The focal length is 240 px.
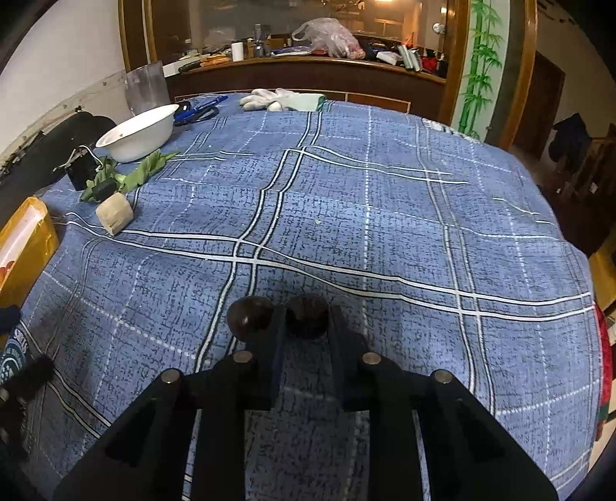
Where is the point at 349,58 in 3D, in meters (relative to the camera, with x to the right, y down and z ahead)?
(0.134, -0.587, 0.522)

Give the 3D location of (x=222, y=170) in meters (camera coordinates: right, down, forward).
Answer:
(-0.086, -0.088, 0.228)

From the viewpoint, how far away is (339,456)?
0.268 ft

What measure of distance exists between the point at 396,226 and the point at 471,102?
0.86 m

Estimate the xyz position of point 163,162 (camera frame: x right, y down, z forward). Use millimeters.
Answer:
(-184, -120, 253)

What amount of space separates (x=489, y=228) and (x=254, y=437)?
24.7 centimetres

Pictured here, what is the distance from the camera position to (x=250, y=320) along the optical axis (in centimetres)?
10.7

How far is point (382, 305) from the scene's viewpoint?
0.13m

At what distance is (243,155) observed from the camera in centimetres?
24.9

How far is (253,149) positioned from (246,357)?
248mm

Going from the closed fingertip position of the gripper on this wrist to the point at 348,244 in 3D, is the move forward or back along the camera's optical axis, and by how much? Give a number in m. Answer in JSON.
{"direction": "forward", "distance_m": 0.036}

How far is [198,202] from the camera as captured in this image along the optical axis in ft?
0.64

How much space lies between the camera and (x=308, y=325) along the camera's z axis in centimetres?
10.7

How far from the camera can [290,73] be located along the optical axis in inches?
22.97

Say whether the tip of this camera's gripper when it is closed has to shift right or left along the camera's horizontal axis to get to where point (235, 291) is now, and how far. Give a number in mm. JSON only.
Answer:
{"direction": "left", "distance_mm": 44}

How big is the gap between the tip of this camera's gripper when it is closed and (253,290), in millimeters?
38

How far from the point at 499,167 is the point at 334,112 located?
27.0cm

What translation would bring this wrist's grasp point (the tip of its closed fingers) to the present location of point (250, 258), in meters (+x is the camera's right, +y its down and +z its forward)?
(-0.037, -0.034, 0.026)

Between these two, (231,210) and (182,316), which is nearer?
(182,316)

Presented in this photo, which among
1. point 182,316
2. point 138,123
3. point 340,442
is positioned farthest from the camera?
point 138,123

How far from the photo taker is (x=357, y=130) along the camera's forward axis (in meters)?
0.29

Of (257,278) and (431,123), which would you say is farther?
(431,123)

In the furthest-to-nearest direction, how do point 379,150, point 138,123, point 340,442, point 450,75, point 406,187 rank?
point 450,75, point 138,123, point 379,150, point 406,187, point 340,442

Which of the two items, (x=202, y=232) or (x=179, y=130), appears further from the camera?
(x=179, y=130)

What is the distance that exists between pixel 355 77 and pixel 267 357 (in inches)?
29.91

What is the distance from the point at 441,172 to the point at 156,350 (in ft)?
1.03

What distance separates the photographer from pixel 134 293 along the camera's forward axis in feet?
0.44
